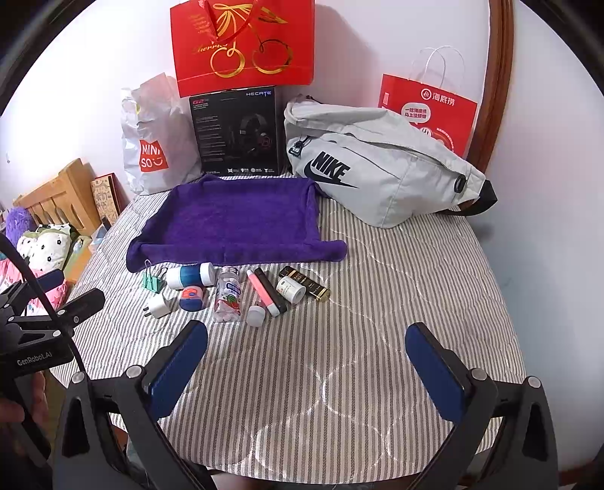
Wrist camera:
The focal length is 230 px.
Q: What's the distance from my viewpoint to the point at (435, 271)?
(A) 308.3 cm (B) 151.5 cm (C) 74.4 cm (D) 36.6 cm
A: (D) 36.6 cm
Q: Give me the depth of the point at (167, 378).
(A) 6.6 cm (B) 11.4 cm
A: (A) 6.6 cm
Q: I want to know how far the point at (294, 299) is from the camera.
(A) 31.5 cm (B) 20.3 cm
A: (A) 31.5 cm
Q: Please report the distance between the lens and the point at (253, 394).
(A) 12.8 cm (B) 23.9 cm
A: (B) 23.9 cm
